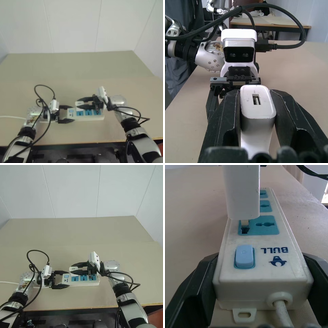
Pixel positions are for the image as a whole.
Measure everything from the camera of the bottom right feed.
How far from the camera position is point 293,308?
3.52 inches

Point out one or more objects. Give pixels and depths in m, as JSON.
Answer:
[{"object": "charger", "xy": [240, 192], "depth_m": 0.085}, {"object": "blue switch", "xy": [245, 257], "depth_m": 0.084}]

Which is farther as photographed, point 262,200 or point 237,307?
point 262,200

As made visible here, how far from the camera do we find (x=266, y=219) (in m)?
0.13

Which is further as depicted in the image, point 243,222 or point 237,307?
point 243,222

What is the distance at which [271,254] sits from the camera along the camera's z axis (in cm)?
9.0

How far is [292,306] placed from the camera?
8.8 cm

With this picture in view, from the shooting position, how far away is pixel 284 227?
11.9cm

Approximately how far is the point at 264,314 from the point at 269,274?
36 mm

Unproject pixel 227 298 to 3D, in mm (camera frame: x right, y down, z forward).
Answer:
(-12, 32, 82)

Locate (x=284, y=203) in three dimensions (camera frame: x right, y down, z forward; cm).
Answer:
(6.9, -7.7, 24.0)

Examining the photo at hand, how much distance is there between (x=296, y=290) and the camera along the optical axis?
0.253 ft

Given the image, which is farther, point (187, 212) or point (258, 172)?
point (187, 212)

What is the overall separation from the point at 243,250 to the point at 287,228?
0.162ft

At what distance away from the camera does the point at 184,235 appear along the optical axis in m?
0.17

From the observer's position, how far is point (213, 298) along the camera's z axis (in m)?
0.08

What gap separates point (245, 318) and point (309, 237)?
120 mm
